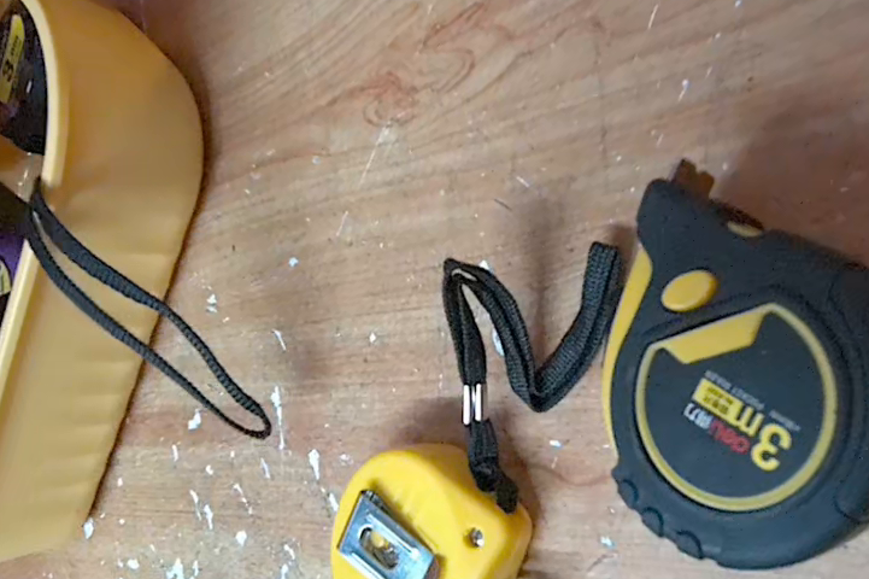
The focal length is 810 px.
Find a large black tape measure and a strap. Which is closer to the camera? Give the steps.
Large black tape measure: pixel (774, 369), depth: about 15.0 cm
Strap: pixel (540, 380), depth: about 21.8 cm
Comparison: 15.0 < 21.8
Answer: large black tape measure
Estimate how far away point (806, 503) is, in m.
0.15
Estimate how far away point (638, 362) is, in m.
0.17
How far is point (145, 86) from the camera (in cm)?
29.8
